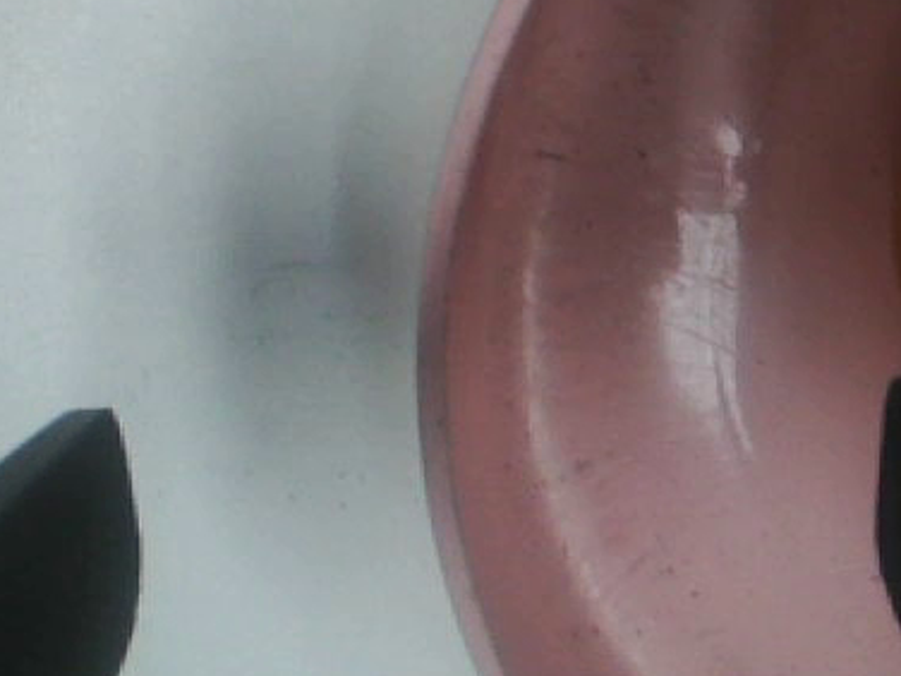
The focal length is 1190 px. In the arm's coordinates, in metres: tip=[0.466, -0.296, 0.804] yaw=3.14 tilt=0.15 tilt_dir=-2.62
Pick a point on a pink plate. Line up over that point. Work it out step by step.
Pink plate: pixel (679, 358)
Where the gripper would land: (443, 327)
Gap right in the picture ≈ 0.031 m
Gap up in the picture ≈ -0.005 m
Picture right, in the arm's axes = (cos(yaw), sin(yaw)) = (cos(3.14), sin(3.14)) = (-1.000, 0.002)
Picture up, in the arm's axes = (-sin(yaw), cos(yaw)) = (-0.002, -1.000)
Move = gap right * picture right + gap up * picture up = 0.031 * (-1.000, 0.002) + (-0.005) * (-0.002, -1.000) = (-0.031, 0.005) m
New position = tip + move = (0.466, -0.296) + (-0.031, 0.005) = (0.435, -0.291) m
Distance to move = sqrt((-0.031)^2 + 0.005^2) = 0.031 m
Lined up already (within 0.02 m)? 0.031 >= 0.02, so no
